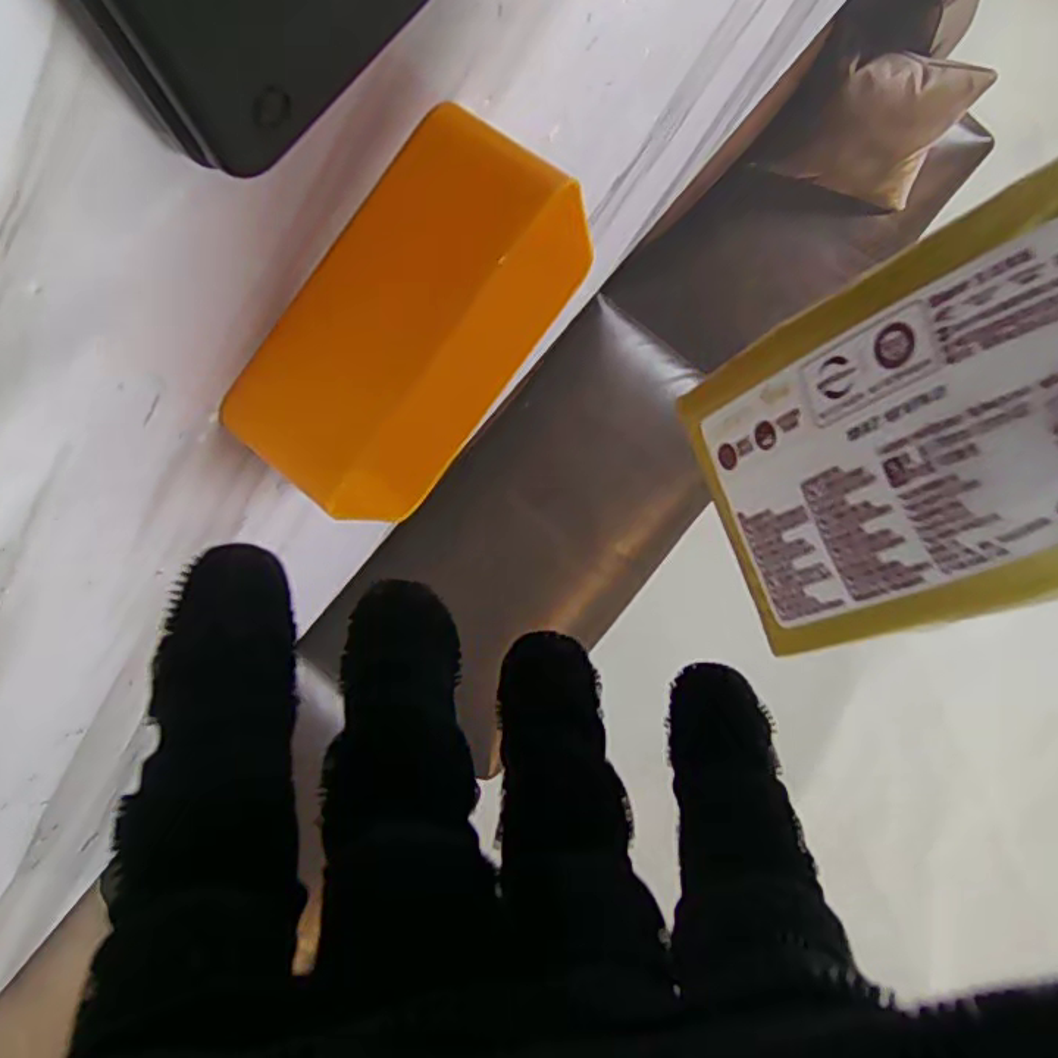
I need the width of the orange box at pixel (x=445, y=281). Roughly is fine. 0.15 meters
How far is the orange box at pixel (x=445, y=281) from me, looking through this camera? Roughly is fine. That's 0.30 meters.
